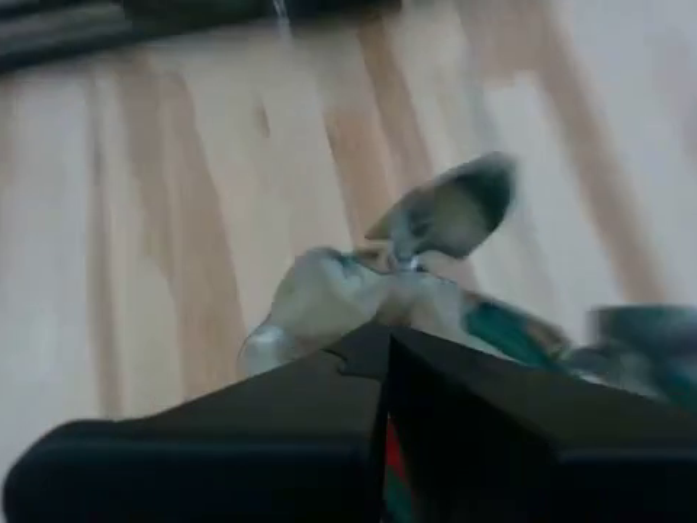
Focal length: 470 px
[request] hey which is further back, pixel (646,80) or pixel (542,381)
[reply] pixel (646,80)
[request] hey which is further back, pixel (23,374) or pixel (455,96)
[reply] pixel (455,96)
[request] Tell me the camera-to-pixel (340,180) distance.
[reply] 33.0 cm
